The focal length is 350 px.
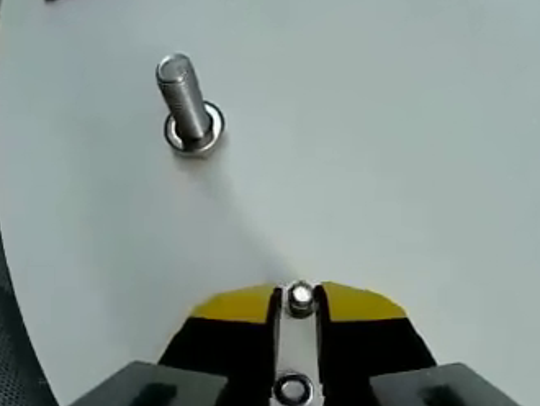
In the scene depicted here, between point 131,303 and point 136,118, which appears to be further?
point 136,118

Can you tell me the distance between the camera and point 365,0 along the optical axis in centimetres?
25.7

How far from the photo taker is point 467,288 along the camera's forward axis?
0.172m

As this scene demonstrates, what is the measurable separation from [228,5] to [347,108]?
0.144 meters

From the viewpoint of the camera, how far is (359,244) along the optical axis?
18.5 centimetres

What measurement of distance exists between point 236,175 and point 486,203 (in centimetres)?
15.7

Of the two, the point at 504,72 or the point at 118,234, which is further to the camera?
the point at 504,72

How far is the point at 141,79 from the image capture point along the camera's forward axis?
232mm

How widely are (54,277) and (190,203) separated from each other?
0.332ft

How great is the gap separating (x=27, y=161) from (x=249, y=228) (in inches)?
6.88

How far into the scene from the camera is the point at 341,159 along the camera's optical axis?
0.204 m

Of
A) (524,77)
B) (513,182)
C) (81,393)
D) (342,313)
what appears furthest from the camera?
(524,77)

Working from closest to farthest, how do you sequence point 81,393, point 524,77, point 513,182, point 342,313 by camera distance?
point 342,313
point 81,393
point 513,182
point 524,77

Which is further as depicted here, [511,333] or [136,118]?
[136,118]

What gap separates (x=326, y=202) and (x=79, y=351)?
170 millimetres

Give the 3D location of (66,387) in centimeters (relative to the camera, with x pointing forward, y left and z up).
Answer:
(15.8, 11.8, -11.6)

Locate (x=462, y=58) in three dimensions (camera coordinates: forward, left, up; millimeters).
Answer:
(231, -157, 111)

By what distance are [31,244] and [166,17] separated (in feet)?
0.698

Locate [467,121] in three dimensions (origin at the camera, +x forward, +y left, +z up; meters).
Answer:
(0.210, -0.138, 0.052)

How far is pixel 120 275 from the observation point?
18.3 centimetres

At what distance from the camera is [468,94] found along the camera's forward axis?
0.218 meters

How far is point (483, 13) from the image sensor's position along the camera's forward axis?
0.830ft

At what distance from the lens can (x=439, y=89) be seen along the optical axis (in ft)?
0.722
